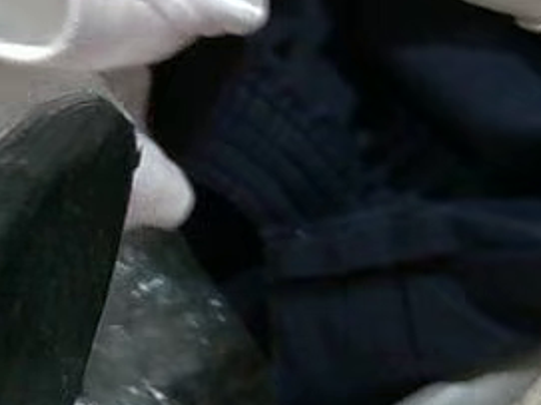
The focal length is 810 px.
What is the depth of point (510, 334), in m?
0.184
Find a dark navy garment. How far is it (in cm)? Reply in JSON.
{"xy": [416, 168], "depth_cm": 23.5}
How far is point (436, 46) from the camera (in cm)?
22.5
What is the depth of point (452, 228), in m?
0.189
